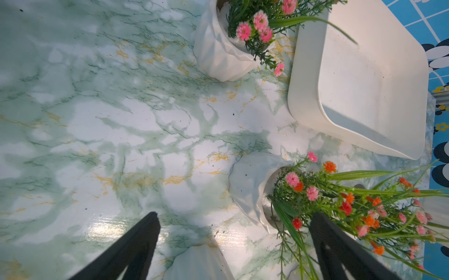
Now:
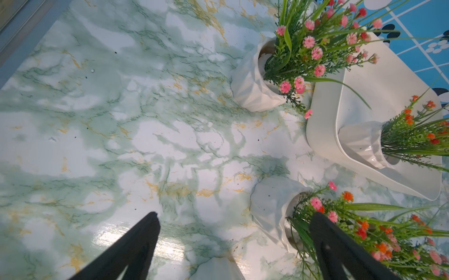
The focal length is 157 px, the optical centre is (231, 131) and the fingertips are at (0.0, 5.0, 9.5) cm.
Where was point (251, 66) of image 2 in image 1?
[208, 17]
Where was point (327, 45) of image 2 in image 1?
out of view
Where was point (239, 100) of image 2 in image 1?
[205, 67]
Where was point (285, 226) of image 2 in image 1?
[265, 206]
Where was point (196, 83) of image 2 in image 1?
[148, 49]
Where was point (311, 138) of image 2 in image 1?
[293, 107]
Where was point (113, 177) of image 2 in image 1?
[48, 176]
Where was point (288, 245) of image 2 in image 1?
[268, 226]
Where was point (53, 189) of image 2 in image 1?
out of view
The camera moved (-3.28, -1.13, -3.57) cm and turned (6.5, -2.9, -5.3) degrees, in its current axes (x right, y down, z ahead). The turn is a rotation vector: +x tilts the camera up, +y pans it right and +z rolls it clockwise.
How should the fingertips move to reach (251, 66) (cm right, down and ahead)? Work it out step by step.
Same point in image 1: (208, 17)
Lens distortion: small
Without the rotation = (208, 17) rotated by (-6.5, 2.9, 5.3) degrees = (226, 42)
Disparity in x = 226 - 251 = -25 px
Pixels from centre = 226 - 231 = -5 px
Depth = (focal length * move right - pixels from centre * move ahead) / disparity = (157 * (-3.28) - (-5) * (-3.57)) / (-25) = (-514.96 - 17.85) / (-25) = -532.81 / (-25) = 21.3 cm
Right of the camera ≈ 2.6 cm
Down from the camera ≈ -8.3 cm
From the fingertips = (right, down, depth) - fingertips = (2.6, -8.3, 21.3) - (0.0, 5.0, 9.5) = (2.6, -13.3, 11.8) cm
Would closing now pinch that exact spot? no
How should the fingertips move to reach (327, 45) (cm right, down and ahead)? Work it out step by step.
Same point in image 1: out of view, so can't triangulate
Estimated depth ≈ 16.6 cm
Right of the camera ≈ 10.1 cm
Down from the camera ≈ -8.5 cm
From the fingertips = (right, down, depth) - fingertips = (10.1, -8.5, 16.6) - (0.0, 5.0, 9.5) = (10.1, -13.5, 7.1) cm
Would closing now pinch that exact spot? no
